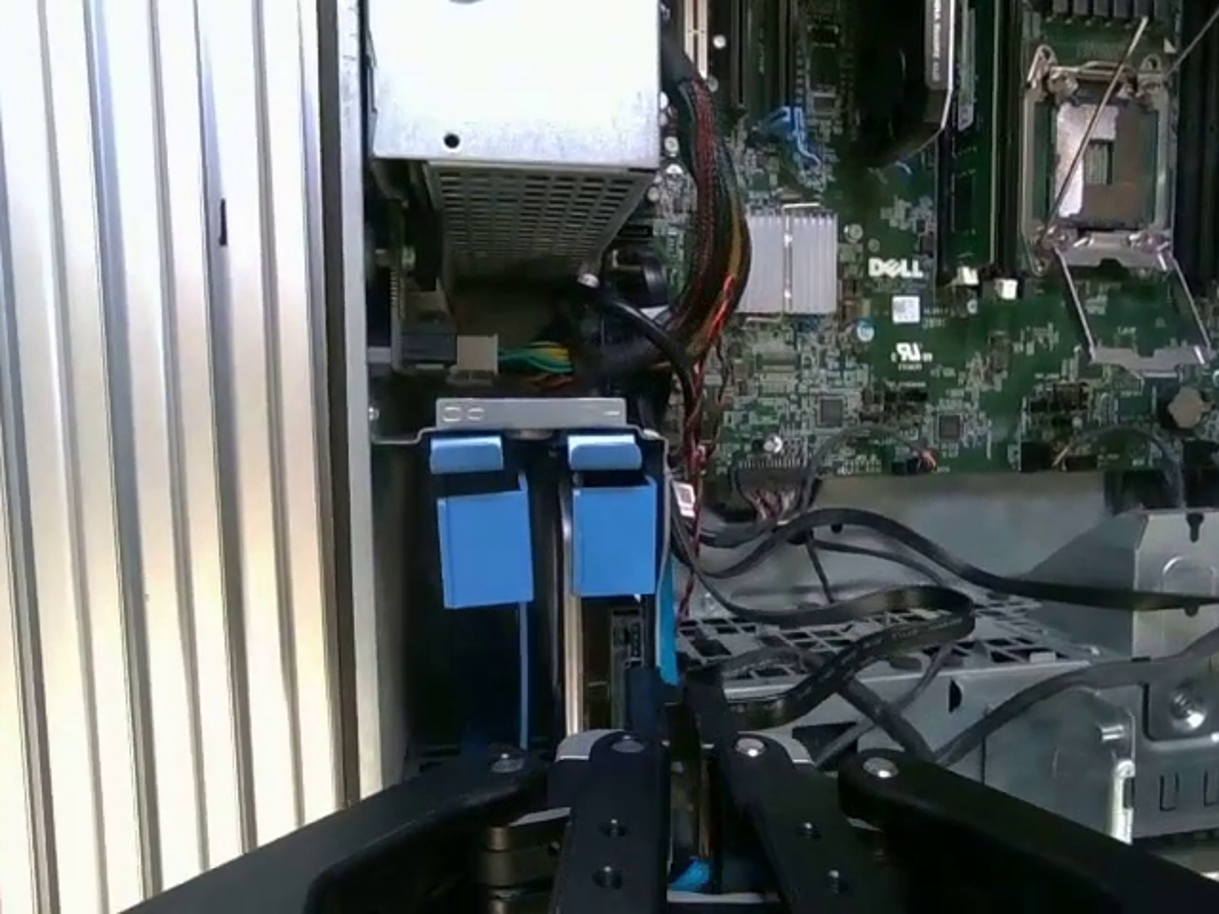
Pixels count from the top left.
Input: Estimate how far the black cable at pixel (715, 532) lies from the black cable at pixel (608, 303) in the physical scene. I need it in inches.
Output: 4.8 inches
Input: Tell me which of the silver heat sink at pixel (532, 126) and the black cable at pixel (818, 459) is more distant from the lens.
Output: the black cable
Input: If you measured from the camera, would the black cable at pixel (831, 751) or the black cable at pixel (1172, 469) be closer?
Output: the black cable at pixel (831, 751)
